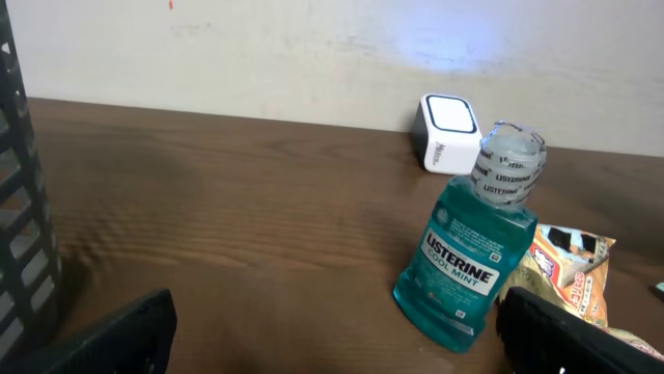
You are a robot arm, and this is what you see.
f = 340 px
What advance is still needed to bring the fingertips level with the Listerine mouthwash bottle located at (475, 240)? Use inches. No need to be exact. 4 inches
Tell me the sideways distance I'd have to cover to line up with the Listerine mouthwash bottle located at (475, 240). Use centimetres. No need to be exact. right: 9 centimetres
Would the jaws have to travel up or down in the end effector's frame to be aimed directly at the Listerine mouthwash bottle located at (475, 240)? down
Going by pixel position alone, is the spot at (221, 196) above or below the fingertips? above
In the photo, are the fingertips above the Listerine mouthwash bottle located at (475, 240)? no
